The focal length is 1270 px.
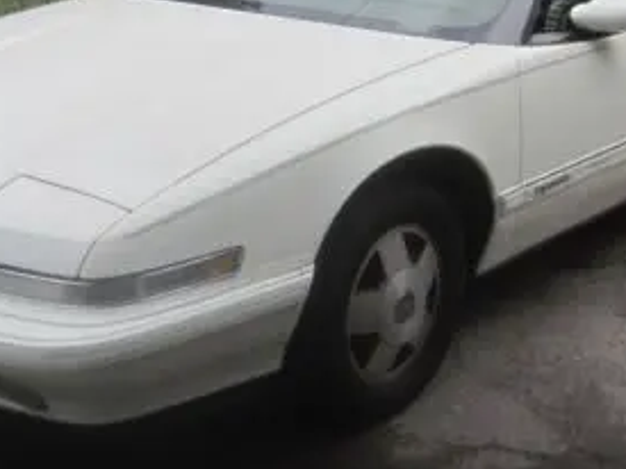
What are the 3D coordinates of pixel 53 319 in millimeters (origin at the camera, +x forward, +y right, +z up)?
(2801, -572, -188)

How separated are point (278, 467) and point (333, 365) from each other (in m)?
0.34

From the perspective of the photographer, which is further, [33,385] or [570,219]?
[570,219]

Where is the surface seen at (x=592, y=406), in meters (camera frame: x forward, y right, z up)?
(3.91, 0.83, -0.51)

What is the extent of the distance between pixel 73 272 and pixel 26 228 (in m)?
0.17

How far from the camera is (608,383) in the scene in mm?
4065

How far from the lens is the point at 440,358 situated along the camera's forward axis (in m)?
3.85

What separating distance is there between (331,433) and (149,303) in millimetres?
923

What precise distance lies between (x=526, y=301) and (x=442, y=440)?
115 centimetres

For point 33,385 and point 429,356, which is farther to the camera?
point 429,356

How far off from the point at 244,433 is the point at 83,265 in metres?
1.05

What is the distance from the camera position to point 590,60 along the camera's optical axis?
423 centimetres

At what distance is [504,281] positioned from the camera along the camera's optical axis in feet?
16.0

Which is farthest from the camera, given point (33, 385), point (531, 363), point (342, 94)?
point (531, 363)

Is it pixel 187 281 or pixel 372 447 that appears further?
pixel 372 447

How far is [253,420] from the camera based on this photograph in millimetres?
3751

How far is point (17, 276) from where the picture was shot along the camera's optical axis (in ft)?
9.39

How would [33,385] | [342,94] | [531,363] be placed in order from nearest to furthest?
[33,385] < [342,94] < [531,363]

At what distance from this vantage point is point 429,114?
353 centimetres

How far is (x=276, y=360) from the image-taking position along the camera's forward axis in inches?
128

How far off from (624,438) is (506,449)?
0.35 metres

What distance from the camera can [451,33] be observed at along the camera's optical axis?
3.97 metres

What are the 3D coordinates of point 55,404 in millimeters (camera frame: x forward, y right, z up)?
(2934, -591, -388)
